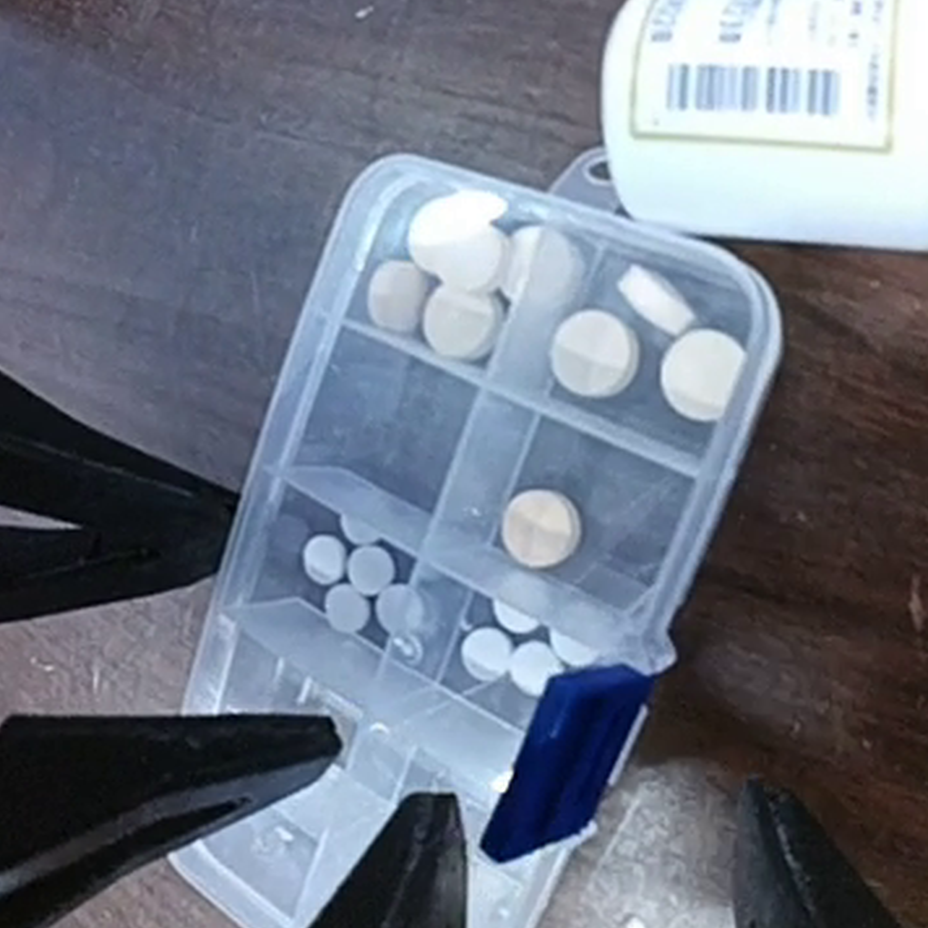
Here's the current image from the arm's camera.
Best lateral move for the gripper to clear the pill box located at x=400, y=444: right.
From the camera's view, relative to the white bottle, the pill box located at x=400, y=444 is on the left.
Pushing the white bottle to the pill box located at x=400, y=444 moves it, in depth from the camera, farther
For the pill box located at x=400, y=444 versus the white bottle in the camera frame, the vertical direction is down.
